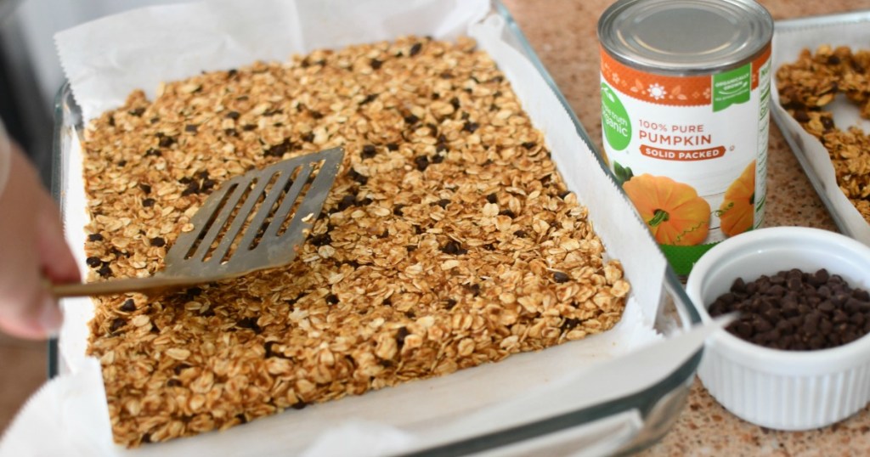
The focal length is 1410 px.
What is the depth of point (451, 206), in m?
0.618
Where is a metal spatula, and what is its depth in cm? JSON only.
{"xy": [239, 226], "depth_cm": 59.5}
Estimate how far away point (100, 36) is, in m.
0.723
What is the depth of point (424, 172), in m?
0.641
